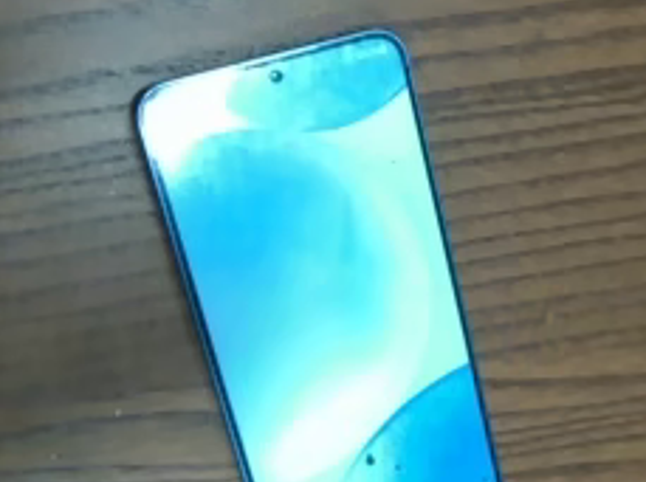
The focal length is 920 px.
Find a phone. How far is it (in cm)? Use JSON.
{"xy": [280, 136], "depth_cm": 24.3}
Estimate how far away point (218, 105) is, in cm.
23.6
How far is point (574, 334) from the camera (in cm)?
29.9
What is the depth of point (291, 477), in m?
0.259
